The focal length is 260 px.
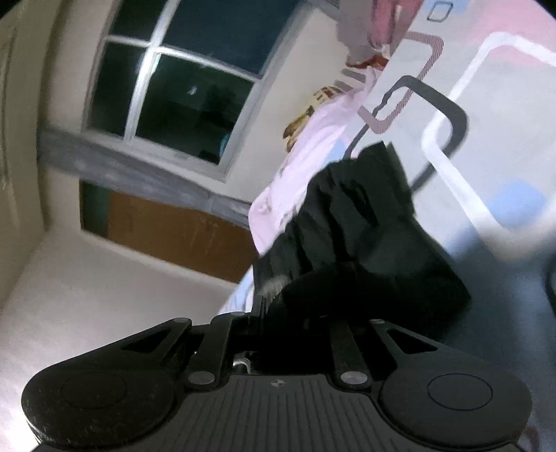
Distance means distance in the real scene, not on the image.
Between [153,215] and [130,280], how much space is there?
2.515 feet

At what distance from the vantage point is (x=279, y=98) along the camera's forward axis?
1680 millimetres

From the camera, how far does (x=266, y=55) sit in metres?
1.474

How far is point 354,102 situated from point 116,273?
8.798ft

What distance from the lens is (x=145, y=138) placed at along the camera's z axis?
1852mm

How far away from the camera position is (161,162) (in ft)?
6.530

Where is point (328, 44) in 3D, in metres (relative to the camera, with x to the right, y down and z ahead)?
(0.312, -1.315, 1.382)

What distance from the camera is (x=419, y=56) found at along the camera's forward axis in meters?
0.382

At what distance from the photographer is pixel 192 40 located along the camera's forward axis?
1366mm

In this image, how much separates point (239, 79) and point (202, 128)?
491 millimetres

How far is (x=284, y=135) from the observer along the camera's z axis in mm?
1808

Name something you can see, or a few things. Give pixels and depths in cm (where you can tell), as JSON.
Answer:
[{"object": "garment", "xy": [354, 236]}, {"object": "pink cloth", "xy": [313, 139], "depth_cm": 89.6}, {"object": "sheet", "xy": [504, 139]}]

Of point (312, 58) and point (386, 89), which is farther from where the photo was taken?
point (312, 58)

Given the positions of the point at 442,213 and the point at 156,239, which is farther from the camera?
the point at 156,239

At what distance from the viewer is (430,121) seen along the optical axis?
34.2 cm

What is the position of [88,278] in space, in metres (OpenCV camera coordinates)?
(-2.023, 0.418, 2.122)

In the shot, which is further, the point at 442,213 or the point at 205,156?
the point at 205,156

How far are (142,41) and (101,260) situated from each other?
219.2 cm
